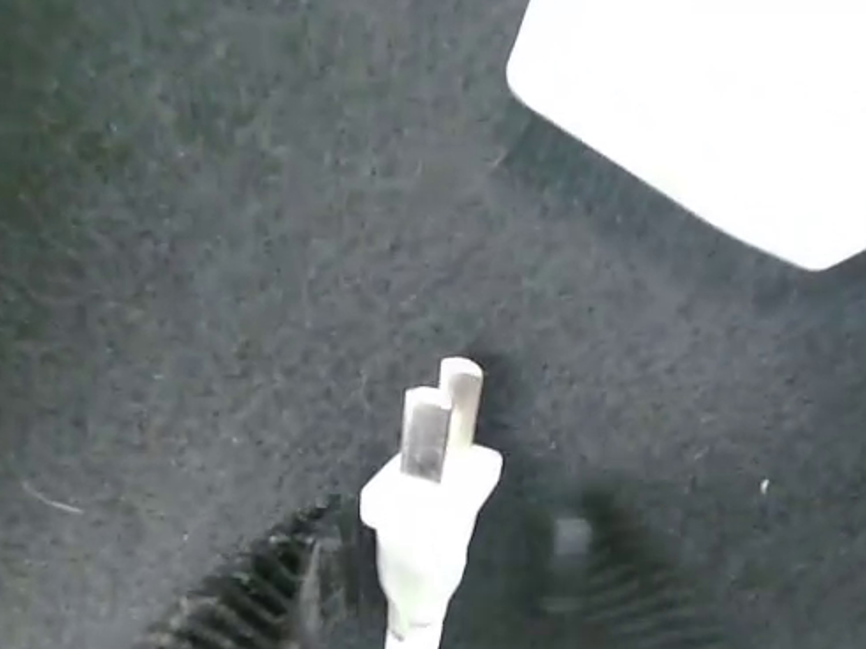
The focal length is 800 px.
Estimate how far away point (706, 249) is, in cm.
11.1
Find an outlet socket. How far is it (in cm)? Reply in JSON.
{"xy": [759, 106], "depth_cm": 8.9}
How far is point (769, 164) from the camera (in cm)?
9.3
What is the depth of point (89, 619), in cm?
13.7
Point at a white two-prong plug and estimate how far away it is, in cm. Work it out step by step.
Location: (427, 503)
Opposite edges: (360, 501), (470, 539)
Size in pixels = √((470 − 360)² + (539 − 501)²) = 116 px
Physical size ≈ 1.6 cm
Distance = focal length × physical size / size in pixels = 800 × 1.6 / 116 = 11.0 cm
